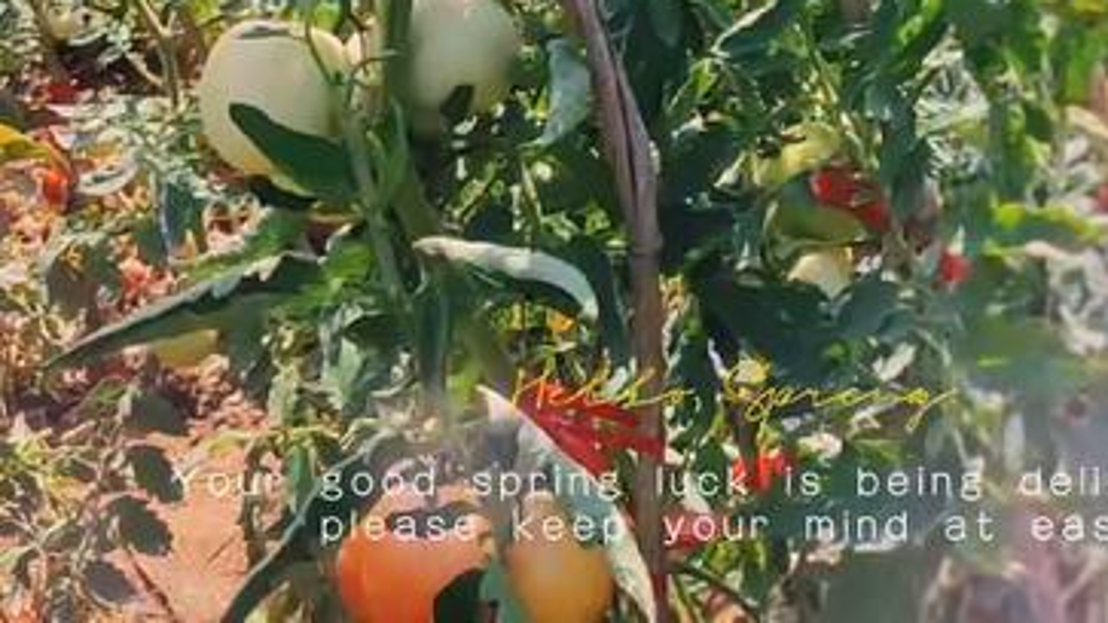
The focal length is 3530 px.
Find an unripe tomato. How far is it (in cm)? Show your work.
Pixel: (270, 90)
Endpoints: (206, 132), (337, 41)
Size in pixels = √((337 − 206)² + (132 − 41)²) = 160 px
Real size ≈ 7.5 cm
Depth = focal length × real size / size in pixels = 3530 × 7.5 / 160 = 165.5 cm
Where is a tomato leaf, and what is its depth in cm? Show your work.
Pixel: (196, 309)
Endpoints: (47, 364), (318, 267)
Size in pixels = √((318 − 47)² + (364 − 267)²) = 288 px
Real size ≈ 13.2 cm
Depth = focal length × real size / size in pixels = 3530 × 13.2 / 288 = 161.8 cm
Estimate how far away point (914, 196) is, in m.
1.77
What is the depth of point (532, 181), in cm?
177.5
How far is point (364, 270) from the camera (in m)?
1.63
